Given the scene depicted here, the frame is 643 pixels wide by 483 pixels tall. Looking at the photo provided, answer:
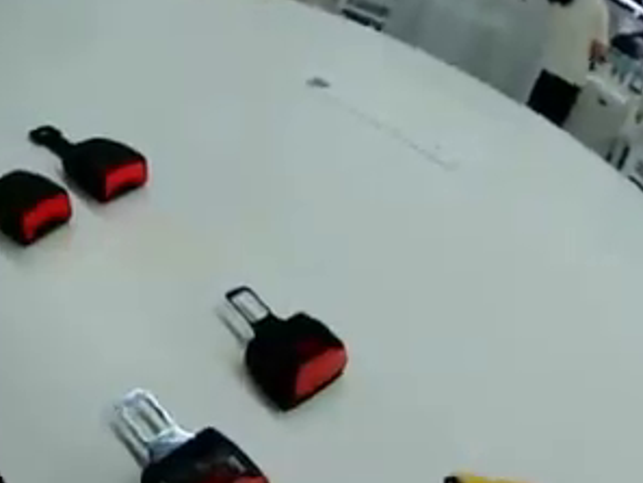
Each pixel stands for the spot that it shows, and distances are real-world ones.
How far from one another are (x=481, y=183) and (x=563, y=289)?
182mm

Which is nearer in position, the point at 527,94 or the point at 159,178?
the point at 159,178

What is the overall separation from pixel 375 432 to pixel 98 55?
2.106 feet

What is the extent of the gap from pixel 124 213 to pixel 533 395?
0.364 meters

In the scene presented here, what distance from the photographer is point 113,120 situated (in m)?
0.453

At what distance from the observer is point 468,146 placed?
0.675 m

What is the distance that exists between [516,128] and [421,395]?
28.60 inches

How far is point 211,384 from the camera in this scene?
254 millimetres

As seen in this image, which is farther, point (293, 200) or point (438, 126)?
point (438, 126)

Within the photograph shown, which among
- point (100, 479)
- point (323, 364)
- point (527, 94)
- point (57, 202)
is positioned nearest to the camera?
point (100, 479)

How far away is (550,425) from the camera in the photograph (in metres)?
0.314

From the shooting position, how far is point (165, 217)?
352 mm

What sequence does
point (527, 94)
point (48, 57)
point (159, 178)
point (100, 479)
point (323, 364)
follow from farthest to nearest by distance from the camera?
point (527, 94) → point (48, 57) → point (159, 178) → point (323, 364) → point (100, 479)

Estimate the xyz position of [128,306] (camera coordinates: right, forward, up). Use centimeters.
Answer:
(-12.4, 27.6, -4.2)

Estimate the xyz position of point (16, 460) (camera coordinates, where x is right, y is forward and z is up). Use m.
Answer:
(-0.151, 0.177, -0.114)

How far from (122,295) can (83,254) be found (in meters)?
0.050

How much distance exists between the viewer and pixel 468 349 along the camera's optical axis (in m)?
0.345

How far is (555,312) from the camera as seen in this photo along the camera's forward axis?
1.397 ft

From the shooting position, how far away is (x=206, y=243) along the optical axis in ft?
1.123

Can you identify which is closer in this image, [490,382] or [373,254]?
[490,382]

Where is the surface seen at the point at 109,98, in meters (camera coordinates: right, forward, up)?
(-0.245, 0.491, 0.179)

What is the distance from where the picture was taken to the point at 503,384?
33.0cm

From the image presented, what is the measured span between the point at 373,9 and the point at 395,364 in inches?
132.27
